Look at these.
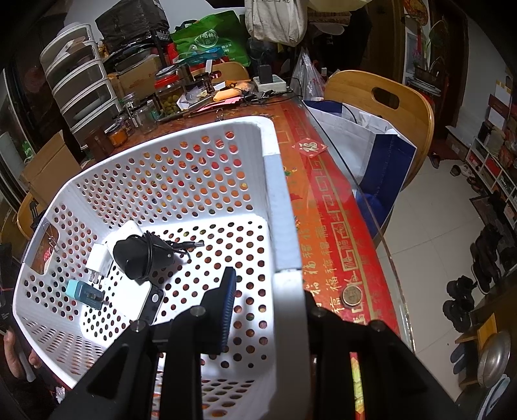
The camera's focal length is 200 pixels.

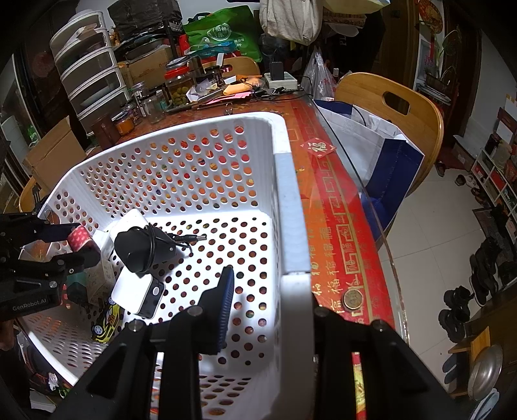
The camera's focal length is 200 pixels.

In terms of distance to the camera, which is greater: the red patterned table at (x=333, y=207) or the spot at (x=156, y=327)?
the red patterned table at (x=333, y=207)
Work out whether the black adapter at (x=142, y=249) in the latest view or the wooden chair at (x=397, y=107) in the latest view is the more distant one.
the wooden chair
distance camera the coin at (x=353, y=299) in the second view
roughly 0.171m
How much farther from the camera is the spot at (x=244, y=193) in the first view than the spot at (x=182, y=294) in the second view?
0.033m
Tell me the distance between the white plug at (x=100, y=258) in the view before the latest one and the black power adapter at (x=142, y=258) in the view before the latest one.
roughly 0.119m
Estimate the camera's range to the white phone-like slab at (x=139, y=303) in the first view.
roughly 0.162m
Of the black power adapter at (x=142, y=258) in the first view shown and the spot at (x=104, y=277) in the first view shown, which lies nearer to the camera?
the black power adapter at (x=142, y=258) in the first view shown
